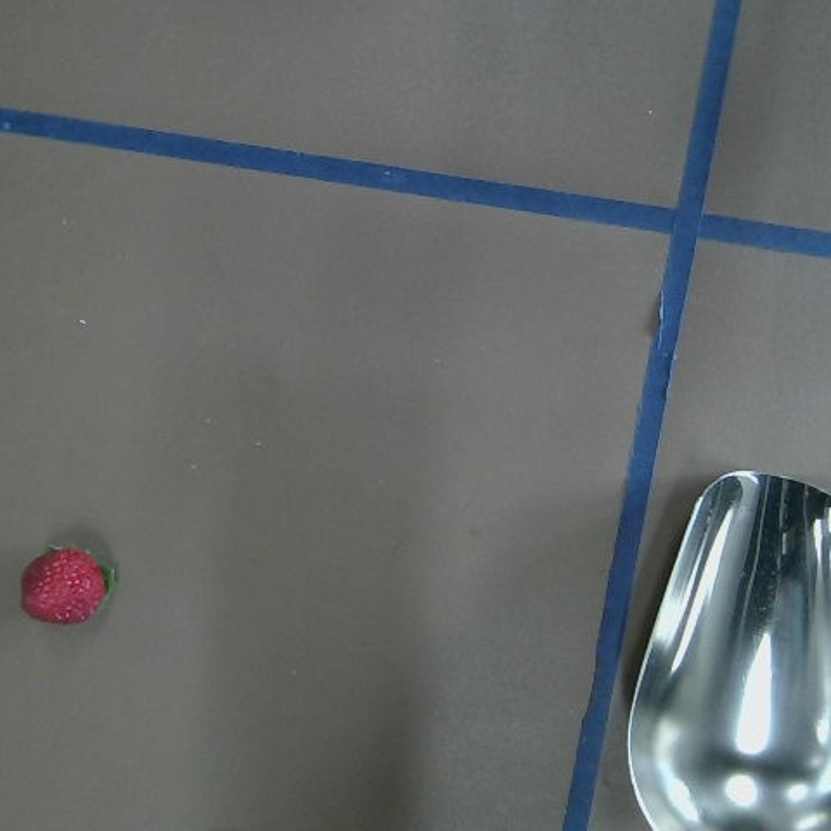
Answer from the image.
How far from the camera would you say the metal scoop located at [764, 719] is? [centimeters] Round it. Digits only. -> 30
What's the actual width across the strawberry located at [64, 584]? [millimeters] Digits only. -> 35
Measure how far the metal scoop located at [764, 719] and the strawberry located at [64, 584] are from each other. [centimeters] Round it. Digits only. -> 28
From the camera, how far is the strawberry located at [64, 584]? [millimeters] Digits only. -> 315
